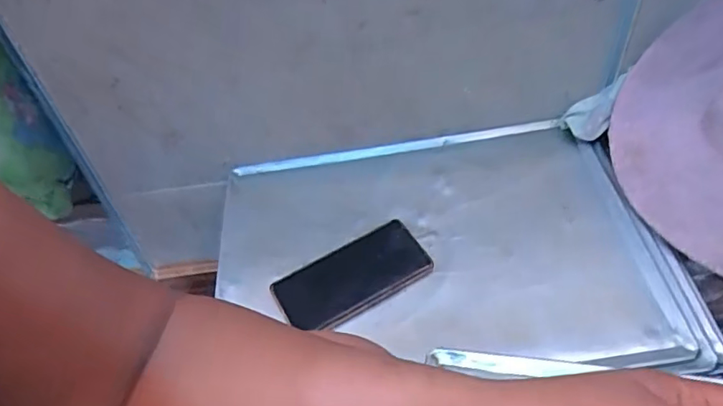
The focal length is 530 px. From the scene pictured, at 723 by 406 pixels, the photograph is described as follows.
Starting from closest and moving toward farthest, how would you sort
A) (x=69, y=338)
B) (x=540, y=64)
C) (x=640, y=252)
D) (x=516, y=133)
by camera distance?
(x=69, y=338), (x=640, y=252), (x=540, y=64), (x=516, y=133)

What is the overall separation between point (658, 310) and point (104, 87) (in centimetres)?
62.8

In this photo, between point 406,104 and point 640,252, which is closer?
point 640,252

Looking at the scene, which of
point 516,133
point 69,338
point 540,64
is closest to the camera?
point 69,338

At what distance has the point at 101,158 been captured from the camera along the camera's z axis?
0.68 metres

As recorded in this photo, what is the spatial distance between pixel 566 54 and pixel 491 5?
4.87 inches

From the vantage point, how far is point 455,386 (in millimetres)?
254

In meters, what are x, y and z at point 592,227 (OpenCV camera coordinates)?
(0.240, 0.026, 0.557)

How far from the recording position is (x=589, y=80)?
619 mm

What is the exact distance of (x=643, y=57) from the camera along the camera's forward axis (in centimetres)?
57.6

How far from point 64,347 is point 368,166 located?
0.47 m

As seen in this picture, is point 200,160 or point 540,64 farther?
point 200,160

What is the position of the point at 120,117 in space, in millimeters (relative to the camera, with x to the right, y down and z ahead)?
(-289, -103, 640)

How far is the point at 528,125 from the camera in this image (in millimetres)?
665

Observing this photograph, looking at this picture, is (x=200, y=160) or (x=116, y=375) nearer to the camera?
(x=116, y=375)

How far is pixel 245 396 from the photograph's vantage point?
27.6 cm

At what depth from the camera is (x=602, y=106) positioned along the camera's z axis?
61.7 cm

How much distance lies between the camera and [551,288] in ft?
1.76

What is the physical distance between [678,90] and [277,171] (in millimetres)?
472

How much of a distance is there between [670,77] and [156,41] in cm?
55.5

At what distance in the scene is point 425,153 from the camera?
2.202 ft

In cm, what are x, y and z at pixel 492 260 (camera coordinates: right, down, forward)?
(13.7, 6.0, 56.1)

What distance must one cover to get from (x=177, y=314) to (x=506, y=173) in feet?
1.42
